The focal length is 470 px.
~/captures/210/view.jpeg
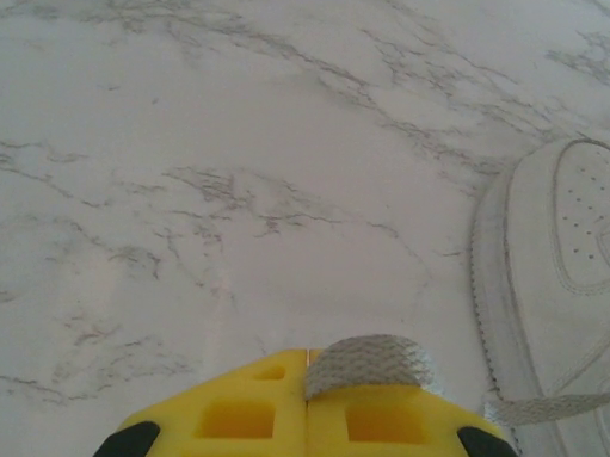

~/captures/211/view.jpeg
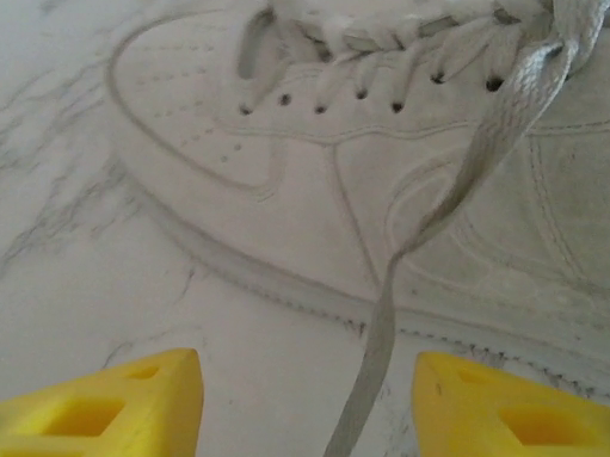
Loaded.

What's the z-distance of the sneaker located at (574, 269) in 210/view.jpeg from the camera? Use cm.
21.7 cm.

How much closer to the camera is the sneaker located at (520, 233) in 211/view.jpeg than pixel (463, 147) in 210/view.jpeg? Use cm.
20.3 cm.

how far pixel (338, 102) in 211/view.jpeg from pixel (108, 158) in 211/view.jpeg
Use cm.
14.8 cm.

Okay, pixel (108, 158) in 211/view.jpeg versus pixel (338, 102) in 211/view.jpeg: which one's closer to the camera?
Pixel (338, 102) in 211/view.jpeg.

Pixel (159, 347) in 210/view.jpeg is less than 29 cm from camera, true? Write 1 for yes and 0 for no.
1

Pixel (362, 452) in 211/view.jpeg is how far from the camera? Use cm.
15.7 cm.

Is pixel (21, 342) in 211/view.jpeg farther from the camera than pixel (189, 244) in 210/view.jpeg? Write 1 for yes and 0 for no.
0

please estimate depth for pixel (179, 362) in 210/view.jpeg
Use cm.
21.0 cm.

